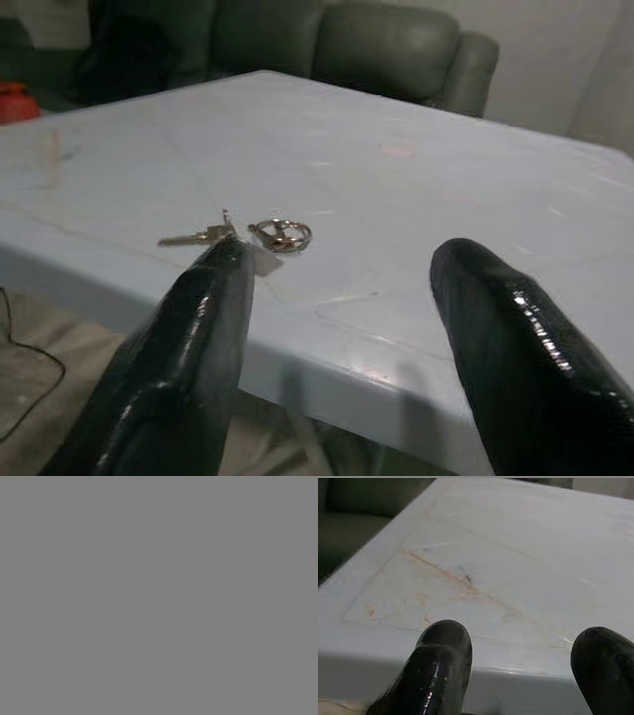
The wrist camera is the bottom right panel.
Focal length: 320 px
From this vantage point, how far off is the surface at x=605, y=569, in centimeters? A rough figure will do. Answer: 36 centimeters
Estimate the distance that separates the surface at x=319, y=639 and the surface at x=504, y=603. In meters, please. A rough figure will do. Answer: 0.14 meters
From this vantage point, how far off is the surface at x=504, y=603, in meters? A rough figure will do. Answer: 0.27 meters
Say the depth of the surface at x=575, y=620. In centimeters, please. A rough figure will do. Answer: 26 centimeters
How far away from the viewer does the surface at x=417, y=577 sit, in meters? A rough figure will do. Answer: 0.30 meters
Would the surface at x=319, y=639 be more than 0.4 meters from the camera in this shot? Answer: no
